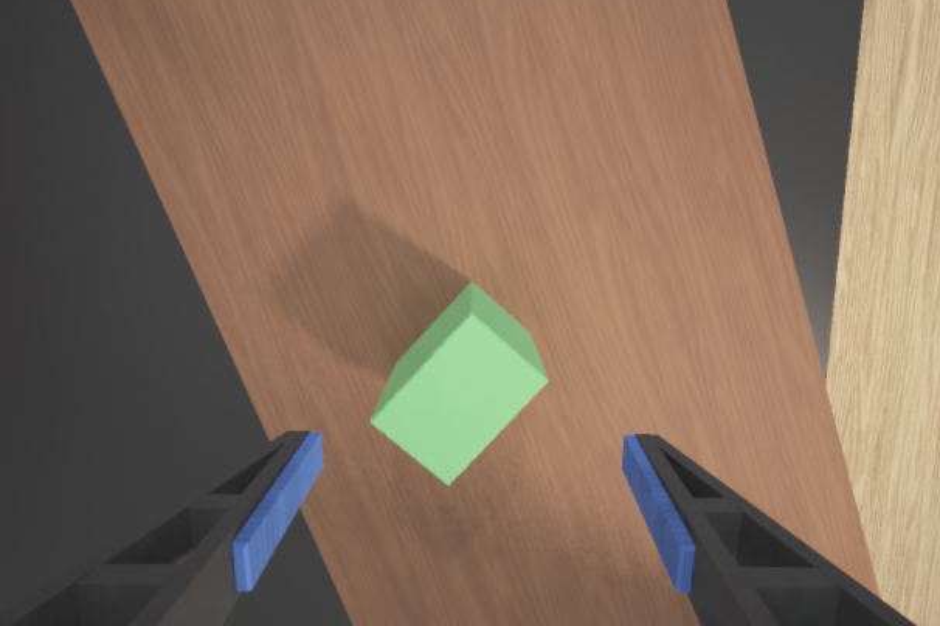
planar fingertip move to the point at [337, 481] = Left by 78 mm, then down by 103 mm.
planar fingertip move to the point at [369, 601] = Left by 63 mm, then down by 175 mm.
planar fingertip move to the point at [587, 41] = Right by 50 mm, then up by 119 mm.
the block @ [459, 385] sideways correction = Left by 8 mm.
the block @ [459, 385] forward distance from tips along the gripper's axis = 74 mm.
